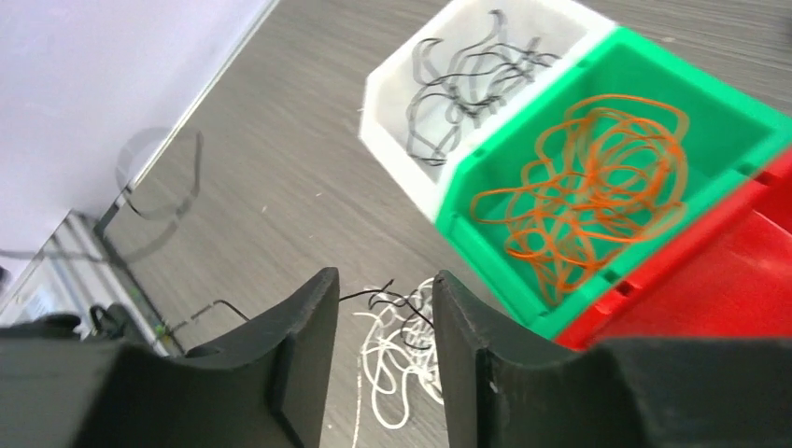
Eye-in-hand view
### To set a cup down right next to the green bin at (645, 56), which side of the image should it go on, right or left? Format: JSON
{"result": "right"}

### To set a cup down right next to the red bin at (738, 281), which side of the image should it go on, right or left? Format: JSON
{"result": "right"}

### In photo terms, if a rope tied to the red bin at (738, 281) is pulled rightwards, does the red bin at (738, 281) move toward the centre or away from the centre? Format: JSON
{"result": "away from the centre"}

